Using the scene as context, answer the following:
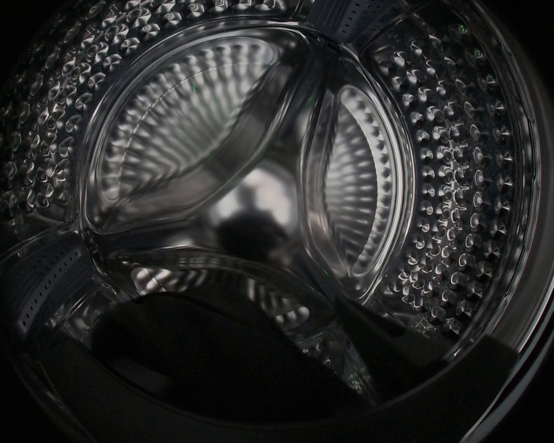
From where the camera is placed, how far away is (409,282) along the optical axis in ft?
0.574

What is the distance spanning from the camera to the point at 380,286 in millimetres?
220

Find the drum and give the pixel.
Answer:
(449,172)

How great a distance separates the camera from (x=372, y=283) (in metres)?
0.226
